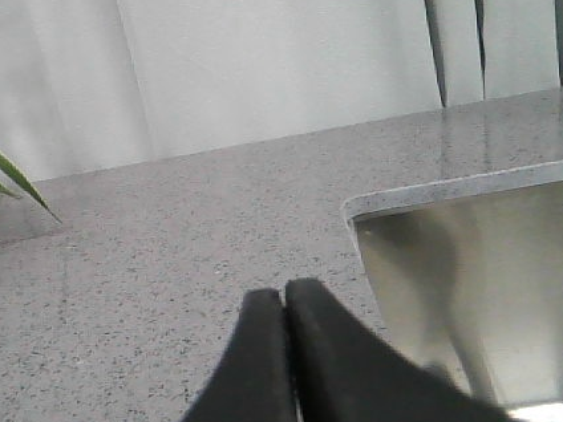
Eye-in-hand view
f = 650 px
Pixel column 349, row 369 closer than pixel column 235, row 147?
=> Yep
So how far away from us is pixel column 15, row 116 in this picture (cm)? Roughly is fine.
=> 57 cm
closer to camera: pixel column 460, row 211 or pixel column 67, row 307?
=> Pixel column 67, row 307
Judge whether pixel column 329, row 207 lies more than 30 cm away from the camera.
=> Yep
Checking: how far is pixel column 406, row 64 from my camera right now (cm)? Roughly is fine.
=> 58 cm
